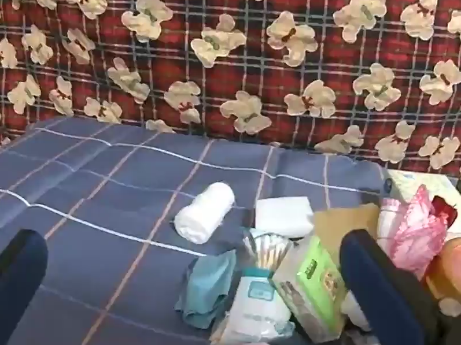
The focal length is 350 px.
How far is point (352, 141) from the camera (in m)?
0.504
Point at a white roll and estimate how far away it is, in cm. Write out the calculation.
Location: (205, 212)
Endpoints: (192, 200), (221, 224)
Size in the image = √((221 − 192)² + (224 − 200)²) = 38 px
Real size ≈ 3.6 cm
Depth = focal length × real size ÷ size in the image = 350 × 3.6 ÷ 38 = 33.2 cm
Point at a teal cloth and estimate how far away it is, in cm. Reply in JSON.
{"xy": [207, 286], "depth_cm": 23.9}
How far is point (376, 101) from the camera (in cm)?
46.7
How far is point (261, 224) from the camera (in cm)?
30.6
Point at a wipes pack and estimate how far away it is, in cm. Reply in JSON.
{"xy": [257, 308], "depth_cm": 20.6}
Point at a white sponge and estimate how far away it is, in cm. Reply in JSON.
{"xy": [283, 215], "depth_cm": 31.3}
